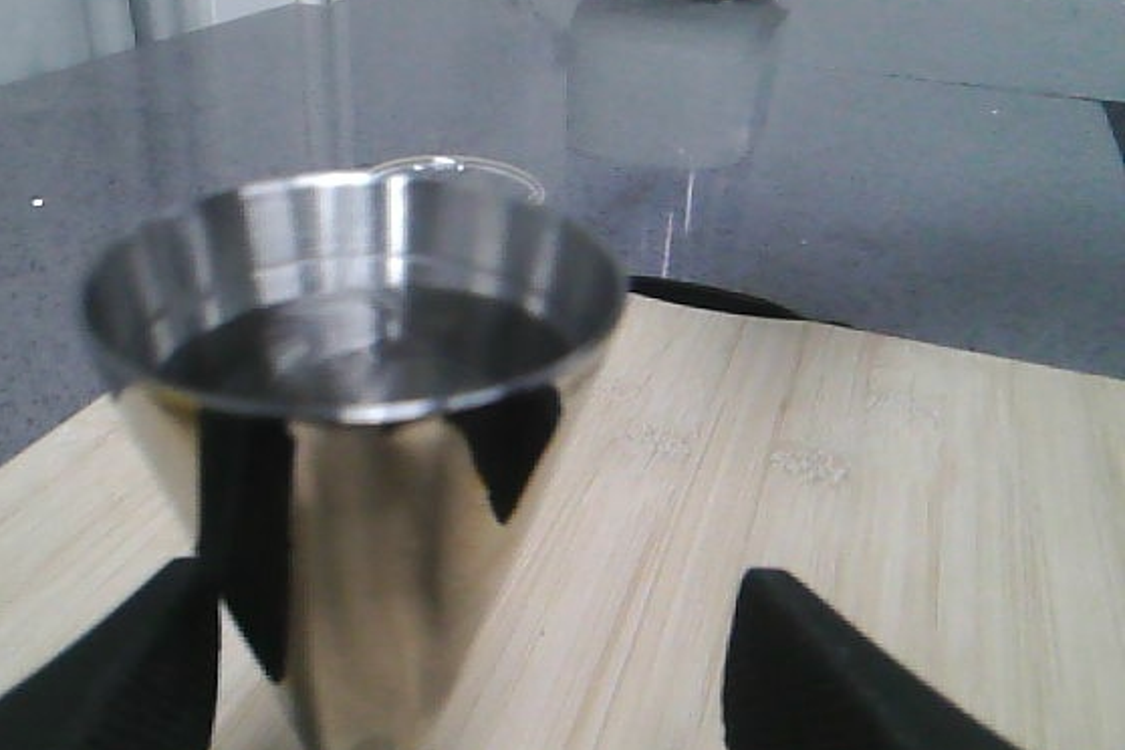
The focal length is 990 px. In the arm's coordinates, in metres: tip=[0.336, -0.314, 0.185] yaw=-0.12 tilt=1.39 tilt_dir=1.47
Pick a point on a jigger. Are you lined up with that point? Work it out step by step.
Jigger: pixel (347, 359)
Going straight down, the gripper lands at: (477, 631)
Gap right in the picture ≈ -0.015 m
Gap up in the picture ≈ 0.015 m
Picture right, in the arm's axes = (cos(yaw), sin(yaw)) = (cos(-0.12), sin(-0.12)) = (0.993, -0.120)
Picture up, in the arm's axes = (-sin(yaw), cos(yaw)) = (0.120, 0.993)
Move = gap right × picture right + gap up × picture up = -0.015 × (0.993, -0.120) + 0.015 × (0.120, 0.993) = (-0.013, 0.017) m
New position = tip + move = (0.336, -0.314) + (-0.013, 0.017) = (0.323, -0.297) m
Distance to move = √((-0.013)² + 0.017²) = 0.021 m
Lined up (within 0.02 m)? 0.021 ≥ 0.02, so no
